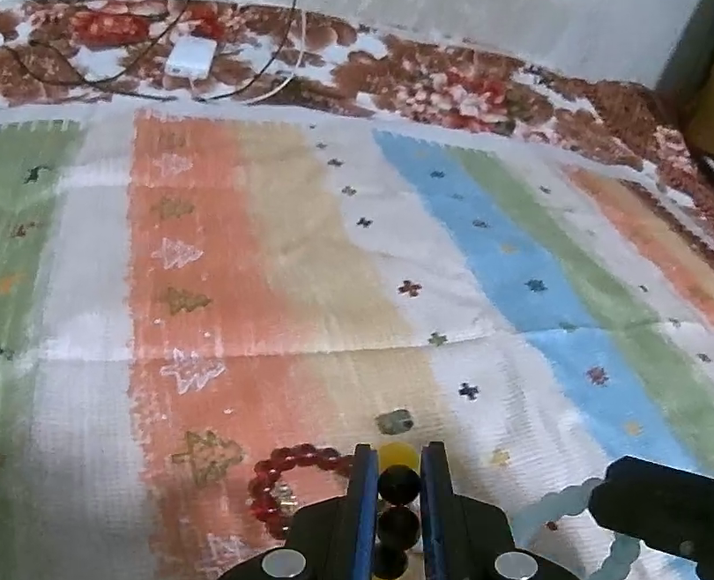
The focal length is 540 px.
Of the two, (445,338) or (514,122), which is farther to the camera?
(514,122)

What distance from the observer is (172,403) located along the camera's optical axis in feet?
1.039

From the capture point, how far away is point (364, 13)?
3.203 ft

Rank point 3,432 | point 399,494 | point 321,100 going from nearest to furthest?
point 399,494
point 3,432
point 321,100

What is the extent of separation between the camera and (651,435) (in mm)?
397

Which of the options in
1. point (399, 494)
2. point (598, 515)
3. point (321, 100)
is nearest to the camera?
point (399, 494)

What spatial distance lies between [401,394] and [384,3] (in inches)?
34.65

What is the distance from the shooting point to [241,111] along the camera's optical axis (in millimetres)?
689

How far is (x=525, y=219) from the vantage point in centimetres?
65.1

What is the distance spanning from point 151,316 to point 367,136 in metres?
0.453

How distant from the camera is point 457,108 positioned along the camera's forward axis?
2.944 feet

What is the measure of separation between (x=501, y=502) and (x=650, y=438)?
17.4cm

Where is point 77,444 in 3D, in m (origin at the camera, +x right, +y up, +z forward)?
(-0.162, -0.085, 0.272)

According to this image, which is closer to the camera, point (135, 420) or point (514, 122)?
point (135, 420)

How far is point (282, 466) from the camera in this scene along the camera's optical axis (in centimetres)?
30.2

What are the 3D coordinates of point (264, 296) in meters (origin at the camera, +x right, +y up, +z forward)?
(-0.072, -0.005, 0.420)

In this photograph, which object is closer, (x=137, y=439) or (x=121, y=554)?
(x=121, y=554)

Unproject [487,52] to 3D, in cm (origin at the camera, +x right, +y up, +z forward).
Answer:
(27.4, 52.1, 107.5)

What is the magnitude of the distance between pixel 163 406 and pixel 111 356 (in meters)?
0.054

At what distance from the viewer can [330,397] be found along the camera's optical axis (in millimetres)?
354

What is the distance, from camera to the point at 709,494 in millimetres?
142

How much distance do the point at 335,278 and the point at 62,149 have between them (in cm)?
34.1

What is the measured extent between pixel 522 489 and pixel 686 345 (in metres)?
0.340
